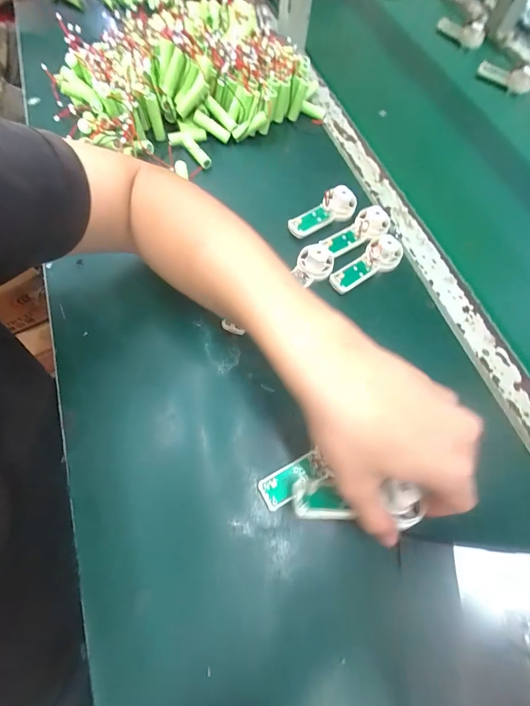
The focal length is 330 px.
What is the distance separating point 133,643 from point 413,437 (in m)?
0.25

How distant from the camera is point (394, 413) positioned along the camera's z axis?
7.27 inches

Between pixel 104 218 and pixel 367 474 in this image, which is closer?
pixel 367 474

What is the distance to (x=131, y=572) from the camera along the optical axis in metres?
0.26

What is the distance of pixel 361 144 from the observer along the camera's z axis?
488mm

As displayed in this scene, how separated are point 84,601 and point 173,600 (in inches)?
2.50

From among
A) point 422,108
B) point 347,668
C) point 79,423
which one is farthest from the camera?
point 422,108

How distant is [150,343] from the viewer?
0.33 metres

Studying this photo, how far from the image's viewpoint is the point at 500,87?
612 millimetres

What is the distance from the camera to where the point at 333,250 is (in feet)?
1.25

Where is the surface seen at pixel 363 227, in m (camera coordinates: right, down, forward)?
(0.113, -0.144, 0.378)

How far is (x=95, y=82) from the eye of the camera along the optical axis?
1.350 feet

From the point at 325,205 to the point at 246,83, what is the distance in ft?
0.65

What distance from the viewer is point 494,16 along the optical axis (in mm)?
652

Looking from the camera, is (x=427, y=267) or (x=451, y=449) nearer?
(x=451, y=449)

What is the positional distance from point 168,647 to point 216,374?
0.695 ft

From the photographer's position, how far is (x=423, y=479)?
186 mm

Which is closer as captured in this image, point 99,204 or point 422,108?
point 99,204

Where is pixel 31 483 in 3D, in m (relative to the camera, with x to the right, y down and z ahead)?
(-0.203, 0.114, 0.286)

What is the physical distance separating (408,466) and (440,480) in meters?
0.02

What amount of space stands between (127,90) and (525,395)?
56.2 centimetres

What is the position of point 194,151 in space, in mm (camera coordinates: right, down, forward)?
(-91, -261, 427)

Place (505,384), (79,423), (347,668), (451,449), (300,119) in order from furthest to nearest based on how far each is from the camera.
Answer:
(300,119)
(505,384)
(79,423)
(347,668)
(451,449)
